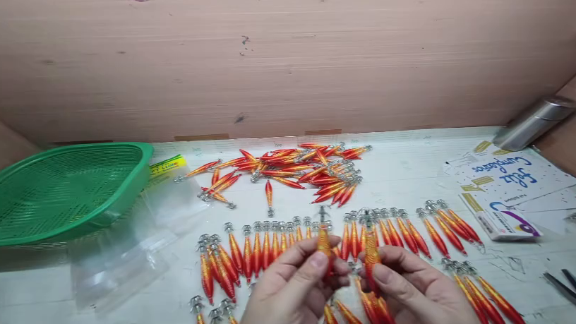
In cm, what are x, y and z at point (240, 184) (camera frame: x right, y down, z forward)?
(-9.9, 6.0, 51.5)

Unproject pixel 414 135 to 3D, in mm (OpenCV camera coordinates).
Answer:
(352, -100, 574)

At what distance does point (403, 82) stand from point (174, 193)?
22.18 inches

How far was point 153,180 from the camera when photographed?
1.862 feet

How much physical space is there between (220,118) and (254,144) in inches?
4.92

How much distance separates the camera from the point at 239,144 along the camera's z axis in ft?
1.895

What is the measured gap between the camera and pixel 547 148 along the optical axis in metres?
0.481

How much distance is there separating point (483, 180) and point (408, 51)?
0.410 meters

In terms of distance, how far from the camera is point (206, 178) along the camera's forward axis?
1.753 ft

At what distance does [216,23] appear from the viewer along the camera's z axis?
0.298 m

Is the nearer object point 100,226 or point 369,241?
point 369,241

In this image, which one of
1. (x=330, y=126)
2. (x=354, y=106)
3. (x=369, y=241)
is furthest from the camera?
(x=330, y=126)

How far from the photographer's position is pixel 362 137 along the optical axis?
0.564 metres

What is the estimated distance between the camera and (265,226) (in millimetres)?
437

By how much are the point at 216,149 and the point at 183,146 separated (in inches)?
3.26

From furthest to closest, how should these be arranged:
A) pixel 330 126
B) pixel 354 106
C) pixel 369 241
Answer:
pixel 330 126, pixel 354 106, pixel 369 241

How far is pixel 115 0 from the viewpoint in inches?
10.82

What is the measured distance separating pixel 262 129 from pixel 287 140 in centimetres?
8.3

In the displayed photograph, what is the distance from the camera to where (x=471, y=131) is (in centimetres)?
57.1

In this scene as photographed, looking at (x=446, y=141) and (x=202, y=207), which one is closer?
(x=202, y=207)

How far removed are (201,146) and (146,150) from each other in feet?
0.378

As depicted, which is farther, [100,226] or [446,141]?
[446,141]

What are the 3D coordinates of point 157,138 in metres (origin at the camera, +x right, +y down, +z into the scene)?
(-0.310, -0.080, 0.562)
